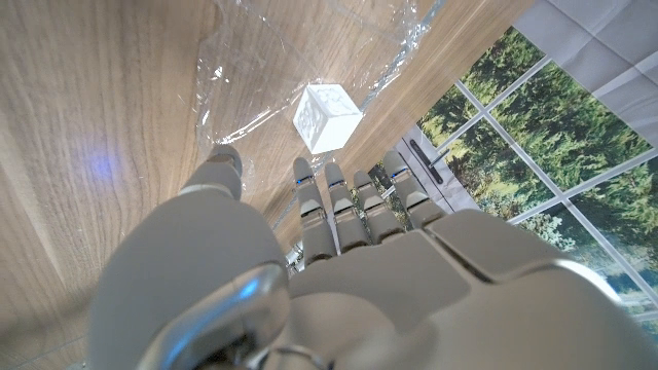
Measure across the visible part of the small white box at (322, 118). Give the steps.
Actual size ~ 7.3 cm
Opposite edges: (300, 135), (349, 98)
Size in pixels = sqrt((349 - 300)**2 + (135 - 98)**2) = 61 px
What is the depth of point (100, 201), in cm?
23.1
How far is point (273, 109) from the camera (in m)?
0.261
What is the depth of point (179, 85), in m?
0.183
